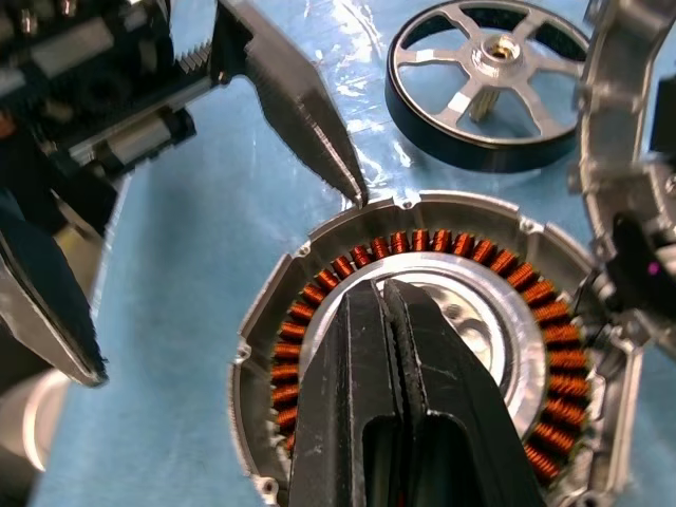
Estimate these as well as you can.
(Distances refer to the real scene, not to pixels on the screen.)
[request] I'm wondering how far the point at x=594, y=146 is from the point at x=133, y=362.
[reply] roughly 0.182m
[request] the depth at the point at x=558, y=18?
[reply] roughly 0.172m
[request] Measure the straight-line distance from the point at x=353, y=55 to the point at x=558, y=18.
[reply] roughly 0.112m
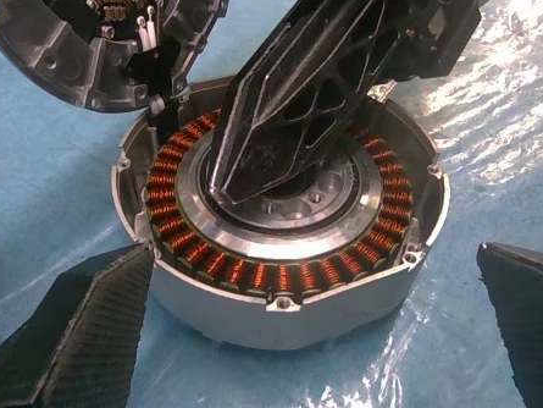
[request] I'm wondering how far the point at x=75, y=251 is from the point at x=463, y=362.
[reply] roughly 0.114m
[request] the depth at the point at x=369, y=39?
[reply] roughly 0.125m
[request] Measure the straight-line distance from the point at x=355, y=103 to the point at x=225, y=236.
[reply] roughly 0.050m
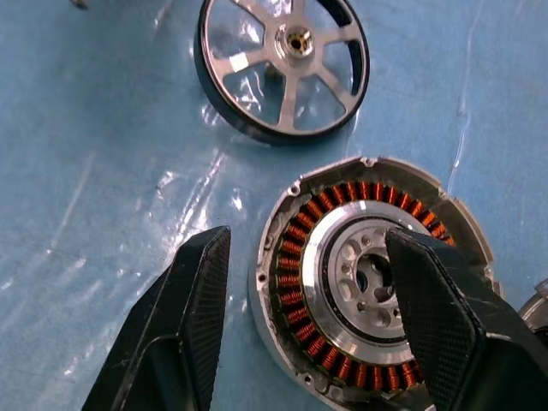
[request] I'm wondering how far the point at x=41, y=312 is from the point at x=342, y=26.
[reply] roughly 0.193m
[request] the depth at the point at x=361, y=253?
[reply] roughly 0.135m
[request] Measure the straight-line distance from the point at x=397, y=14 to the point at x=132, y=70.
[reply] roughly 0.176m
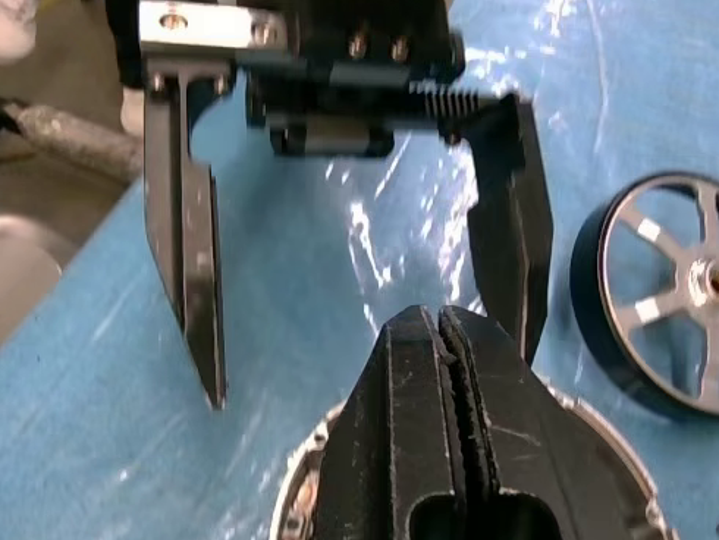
[request] I'm wondering how far the point at x=482, y=106 is from the point at x=484, y=325.
[reply] roughly 0.098m
[request] the depth at the point at x=317, y=38?
[reply] roughly 0.122m
[request] Measure the straight-line distance from the point at x=22, y=457 to the point at x=317, y=38.
[reply] roughly 0.147m
